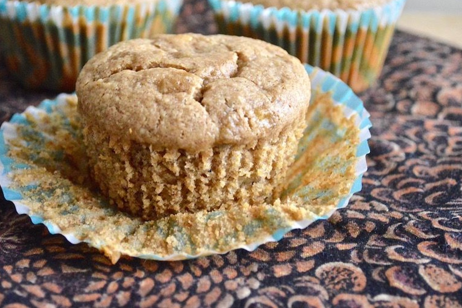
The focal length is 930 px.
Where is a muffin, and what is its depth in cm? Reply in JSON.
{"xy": [192, 121], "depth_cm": 26.1}
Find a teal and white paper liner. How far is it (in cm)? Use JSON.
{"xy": [165, 227], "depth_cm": 26.9}
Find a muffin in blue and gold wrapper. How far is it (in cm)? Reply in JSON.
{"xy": [315, 12], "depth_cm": 35.5}
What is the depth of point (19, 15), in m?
0.36
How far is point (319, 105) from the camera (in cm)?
31.0
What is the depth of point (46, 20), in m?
0.36
